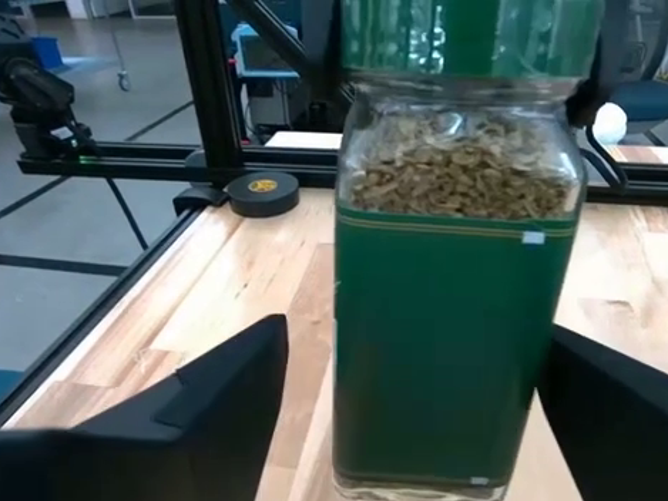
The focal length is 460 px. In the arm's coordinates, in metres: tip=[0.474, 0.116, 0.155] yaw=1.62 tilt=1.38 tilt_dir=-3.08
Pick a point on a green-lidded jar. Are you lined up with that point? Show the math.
Green-lidded jar: at (462, 182)
Spot straight below the gripper: (411, 338)
Error right in the picture ≈ 0.006 m
Error up in the picture ≈ -0.013 m (as if seen from straight overhead; perspective puts the point's pixel above the landing spot)
Picture right, in the arm's axes = (cos(yaw), sin(yaw)) = (cos(1.62), sin(1.62)) = (-0.049, 0.999)
Picture up, in the arm's axes = (-sin(yaw), cos(yaw)) = (-0.999, -0.049)
Move = error right × picture right + error up × picture up = 0.006 × (-0.049, 0.999) + (-0.013) × (-0.999, -0.049) = (0.013, 0.007) m
Target = tip + move = (0.474, 0.116) + (0.013, 0.007) = (0.487, 0.123) m
Length of the move = √(0.013² + 0.007²) = 0.015 m
Lined up (within 0.02 m)? 0.015 < 0.02, so yes
